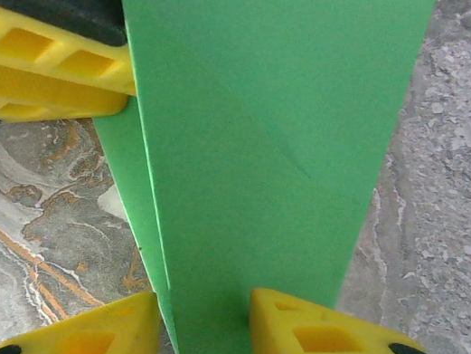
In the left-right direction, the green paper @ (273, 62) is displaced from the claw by 1.6 centimeters to the right.
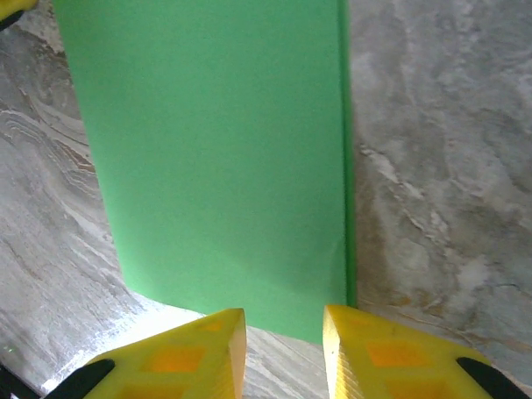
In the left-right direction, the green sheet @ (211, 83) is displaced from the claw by 2.0 centimeters to the left.
